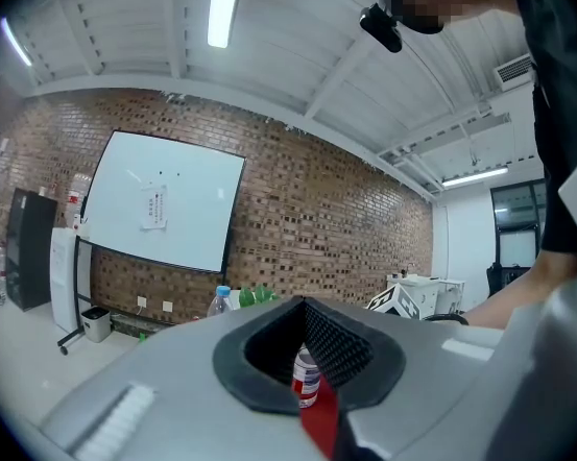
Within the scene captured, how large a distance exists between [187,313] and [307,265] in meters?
1.253

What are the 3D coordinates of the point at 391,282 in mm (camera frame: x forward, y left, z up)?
(1988, -1500, -783)

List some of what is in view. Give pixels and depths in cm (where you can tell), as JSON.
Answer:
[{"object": "red-capped bottle", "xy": [305, 378]}, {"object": "whiteboard", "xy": [162, 202], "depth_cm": 94.9}]

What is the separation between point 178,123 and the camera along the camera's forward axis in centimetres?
123.7

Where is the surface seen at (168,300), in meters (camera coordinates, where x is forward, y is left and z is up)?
(1.178, 1.072, -0.632)

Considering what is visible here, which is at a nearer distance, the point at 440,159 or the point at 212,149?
the point at 212,149

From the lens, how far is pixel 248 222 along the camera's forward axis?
1.465 metres

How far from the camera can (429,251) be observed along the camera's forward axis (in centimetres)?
267.0

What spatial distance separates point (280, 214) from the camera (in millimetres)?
1575

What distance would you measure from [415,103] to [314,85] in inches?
51.05

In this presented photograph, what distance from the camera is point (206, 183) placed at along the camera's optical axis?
1066 mm

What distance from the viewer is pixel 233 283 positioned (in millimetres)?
1386

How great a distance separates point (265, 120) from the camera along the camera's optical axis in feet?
5.161

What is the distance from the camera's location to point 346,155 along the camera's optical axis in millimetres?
1959

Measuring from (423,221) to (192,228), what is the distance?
382.4cm

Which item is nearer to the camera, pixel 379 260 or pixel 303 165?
pixel 303 165

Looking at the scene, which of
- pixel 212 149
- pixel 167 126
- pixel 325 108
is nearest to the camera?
pixel 212 149

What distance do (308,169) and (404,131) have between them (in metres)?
1.673
